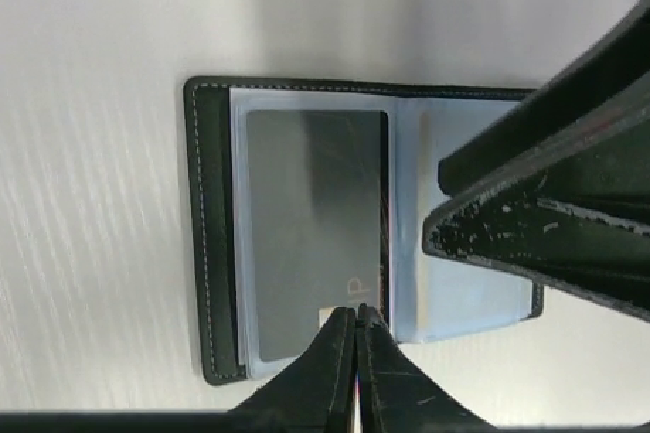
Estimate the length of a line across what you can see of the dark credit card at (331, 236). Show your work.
Actual size ~ 4.8 cm
Endpoints: (252, 236), (381, 236)
Size in pixels = 381 - 252 = 129 px
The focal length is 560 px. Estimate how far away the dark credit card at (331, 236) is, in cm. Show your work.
Distance from the camera = focal length * actual size / size in pixels = 560 * 4.8 / 129 = 20.8 cm
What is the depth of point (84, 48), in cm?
16.2
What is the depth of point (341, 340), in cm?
11.5
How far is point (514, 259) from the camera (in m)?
0.16
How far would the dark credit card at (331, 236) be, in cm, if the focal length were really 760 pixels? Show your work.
Distance from the camera = focal length * actual size / size in pixels = 760 * 4.8 / 129 = 28.3 cm
